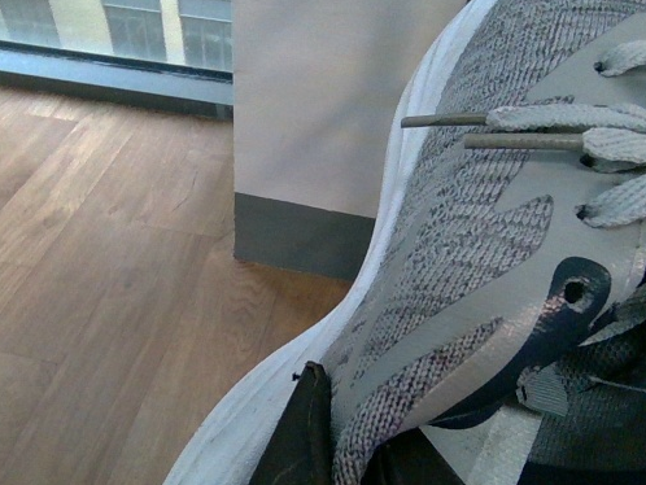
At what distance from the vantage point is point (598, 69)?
0.099m

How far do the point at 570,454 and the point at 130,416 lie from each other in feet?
1.766

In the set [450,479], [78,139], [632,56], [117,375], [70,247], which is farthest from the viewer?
[78,139]

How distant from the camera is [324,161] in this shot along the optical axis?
0.625 metres

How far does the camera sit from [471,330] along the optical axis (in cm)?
7.0

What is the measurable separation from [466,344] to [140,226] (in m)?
0.805

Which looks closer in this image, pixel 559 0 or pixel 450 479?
pixel 450 479

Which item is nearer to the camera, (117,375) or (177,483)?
(177,483)

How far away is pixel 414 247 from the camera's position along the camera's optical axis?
0.282 ft

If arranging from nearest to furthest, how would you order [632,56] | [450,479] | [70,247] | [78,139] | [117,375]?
1. [450,479]
2. [632,56]
3. [117,375]
4. [70,247]
5. [78,139]

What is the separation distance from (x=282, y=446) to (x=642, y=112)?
7.8 cm

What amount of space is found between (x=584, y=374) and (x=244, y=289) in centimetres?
62.3

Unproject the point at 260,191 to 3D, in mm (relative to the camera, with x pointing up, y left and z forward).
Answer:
(67, 84, 684)

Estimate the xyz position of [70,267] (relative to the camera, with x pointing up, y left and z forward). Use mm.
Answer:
(-37, 370, 733)

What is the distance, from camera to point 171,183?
0.901m

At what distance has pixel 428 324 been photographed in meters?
0.073

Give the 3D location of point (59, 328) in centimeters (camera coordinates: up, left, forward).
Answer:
(-11.3, 34.7, 65.2)

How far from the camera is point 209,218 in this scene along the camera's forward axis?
33.14 inches

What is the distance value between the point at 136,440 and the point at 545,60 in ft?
1.889

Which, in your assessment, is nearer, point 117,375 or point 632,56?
point 632,56

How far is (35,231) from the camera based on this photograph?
2.556ft

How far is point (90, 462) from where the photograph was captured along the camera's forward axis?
1.742 ft
